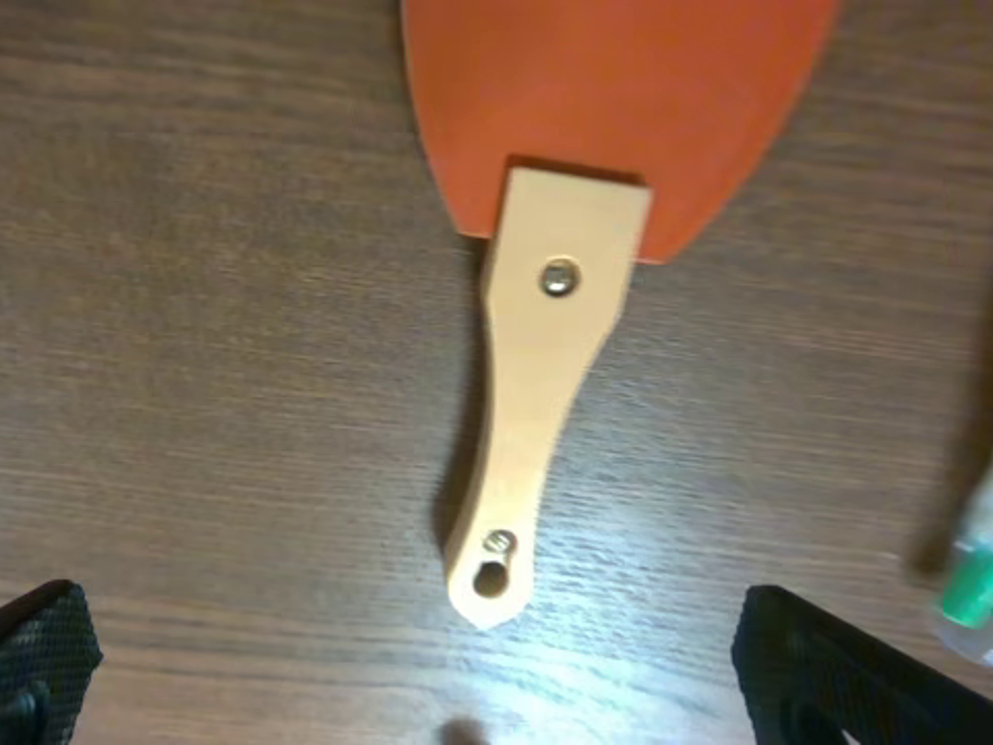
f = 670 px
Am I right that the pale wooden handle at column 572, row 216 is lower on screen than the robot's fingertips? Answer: No.
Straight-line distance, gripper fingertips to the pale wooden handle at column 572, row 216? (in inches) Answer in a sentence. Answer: The Euclidean distance from the gripper fingertips to the pale wooden handle is 4 in.
